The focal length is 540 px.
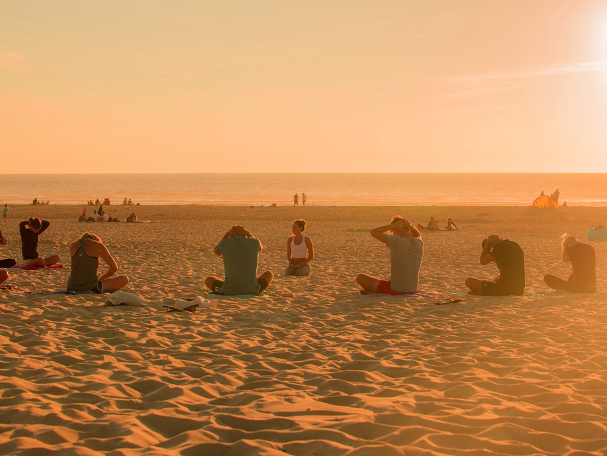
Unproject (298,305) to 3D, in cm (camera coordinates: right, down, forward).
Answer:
(-6, 108, 747)

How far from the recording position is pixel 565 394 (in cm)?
382

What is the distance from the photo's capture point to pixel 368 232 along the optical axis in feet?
71.6

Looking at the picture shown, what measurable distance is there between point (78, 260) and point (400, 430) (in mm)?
6030

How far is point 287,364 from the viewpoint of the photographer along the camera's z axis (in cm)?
468

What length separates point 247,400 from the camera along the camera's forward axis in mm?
3772

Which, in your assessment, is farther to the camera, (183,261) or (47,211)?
(47,211)

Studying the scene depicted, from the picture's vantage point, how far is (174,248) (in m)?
15.2

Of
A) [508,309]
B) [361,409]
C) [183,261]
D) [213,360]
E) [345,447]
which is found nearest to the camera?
[345,447]

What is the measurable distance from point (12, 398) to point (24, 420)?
0.48 metres

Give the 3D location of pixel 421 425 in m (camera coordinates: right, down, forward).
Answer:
(0.73, 1.21, 3.30)

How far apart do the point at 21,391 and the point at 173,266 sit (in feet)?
25.7

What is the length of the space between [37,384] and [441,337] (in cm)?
382

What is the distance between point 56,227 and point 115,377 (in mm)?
19913

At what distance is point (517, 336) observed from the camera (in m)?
5.69

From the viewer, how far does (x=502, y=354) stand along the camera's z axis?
499 cm

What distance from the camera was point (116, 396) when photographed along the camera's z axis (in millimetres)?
3843

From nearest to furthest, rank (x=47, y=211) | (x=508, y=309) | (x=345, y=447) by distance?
(x=345, y=447) < (x=508, y=309) < (x=47, y=211)

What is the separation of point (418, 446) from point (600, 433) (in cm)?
113

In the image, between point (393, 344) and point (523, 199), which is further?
point (523, 199)

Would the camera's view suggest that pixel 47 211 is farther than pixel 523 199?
No

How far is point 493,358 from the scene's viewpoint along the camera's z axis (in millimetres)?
4866

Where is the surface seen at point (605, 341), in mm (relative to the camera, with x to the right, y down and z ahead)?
(3058, 1144, 5431)
